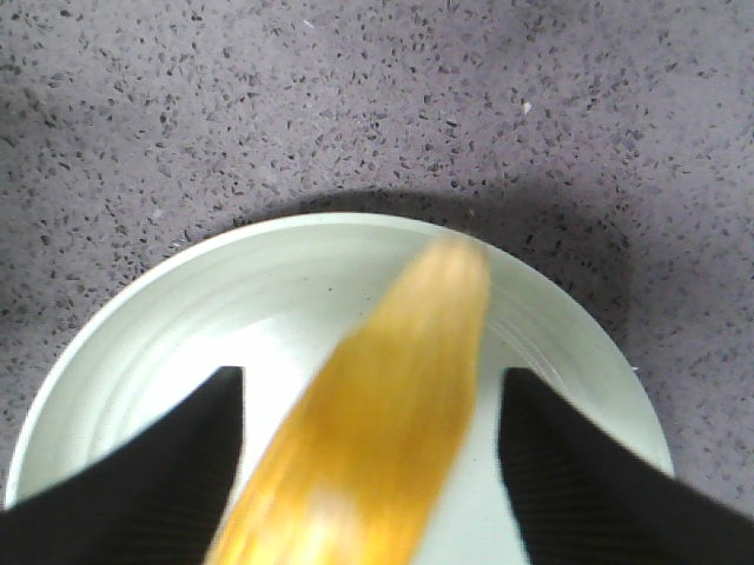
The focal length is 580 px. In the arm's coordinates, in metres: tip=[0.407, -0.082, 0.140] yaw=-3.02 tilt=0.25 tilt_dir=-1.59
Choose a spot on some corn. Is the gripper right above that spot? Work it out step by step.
Corn: at (342, 491)
Spot straight below the gripper: (374, 393)
Offset right in the picture ≈ -0.007 m
Offset up in the picture ≈ -0.021 m
Picture right, in the arm's axes = (cos(yaw), sin(yaw)) = (cos(-3.02), sin(-3.02)) = (-0.993, -0.121)
Picture up, in the arm's axes = (-sin(yaw), cos(yaw)) = (0.121, -0.993)
Move = offset right × picture right + offset up × picture up = -0.007 × (-0.993, -0.121) + (-0.021) × (0.121, -0.993) = (0.004, 0.022) m
Goal = tip + move = (0.407, -0.082) + (0.004, 0.022) = (0.411, -0.060) m
Length of the move = √(0.004² + 0.022²) = 0.022 m
Lined up (within 0.02 m)? 0.022 ≥ 0.02, so no
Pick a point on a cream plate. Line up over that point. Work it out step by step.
Cream plate: at (263, 297)
Spot straight below the gripper: (374, 393)
Offset right in the picture ≈ -0.030 m
Offset up in the picture ≈ 0.015 m
Picture right, in the arm's axes = (cos(yaw), sin(yaw)) = (cos(-3.02), sin(-3.02)) = (-0.993, -0.121)
Picture up, in the arm's axes = (-sin(yaw), cos(yaw)) = (0.121, -0.993)
Move = offset right × picture right + offset up × picture up = -0.030 × (-0.993, -0.121) + 0.015 × (0.121, -0.993) = (0.032, -0.011) m
Goal = tip + move = (0.407, -0.082) + (0.032, -0.011) = (0.439, -0.093) m
Length of the move = √(0.032² + (-0.011)²) = 0.034 m
Already lined up (within 0.02 m)? 0.034 ≥ 0.02, so no
